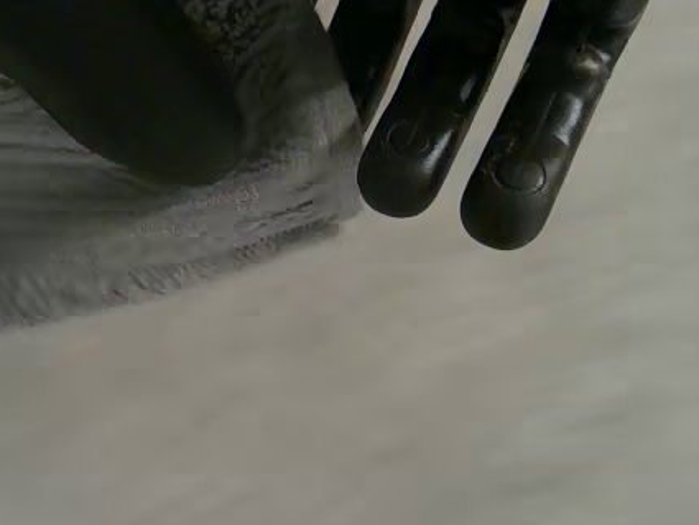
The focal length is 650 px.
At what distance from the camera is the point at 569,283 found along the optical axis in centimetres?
61.7

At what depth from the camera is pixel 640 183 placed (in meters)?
0.613

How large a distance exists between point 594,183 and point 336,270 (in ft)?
0.823

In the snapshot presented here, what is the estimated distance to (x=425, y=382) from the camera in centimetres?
61.0

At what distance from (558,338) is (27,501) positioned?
20.00 inches

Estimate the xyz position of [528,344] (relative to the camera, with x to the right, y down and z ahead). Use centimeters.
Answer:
(16.6, 7.6, 62.1)

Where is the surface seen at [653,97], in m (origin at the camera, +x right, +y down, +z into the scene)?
(0.278, -0.151, 0.602)

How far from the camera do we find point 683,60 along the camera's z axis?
23.68 inches

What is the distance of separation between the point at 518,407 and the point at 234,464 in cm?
27.1

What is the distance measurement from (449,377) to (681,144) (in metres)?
0.305

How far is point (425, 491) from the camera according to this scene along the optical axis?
628 mm

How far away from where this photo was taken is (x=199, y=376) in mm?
577

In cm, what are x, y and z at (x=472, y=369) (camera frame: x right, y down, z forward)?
(11.3, 9.9, 61.6)

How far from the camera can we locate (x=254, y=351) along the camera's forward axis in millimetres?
581

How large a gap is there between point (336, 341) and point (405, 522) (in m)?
0.191

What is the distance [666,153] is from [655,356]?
19.2cm

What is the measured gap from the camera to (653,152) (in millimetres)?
610

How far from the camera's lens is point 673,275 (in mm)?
632
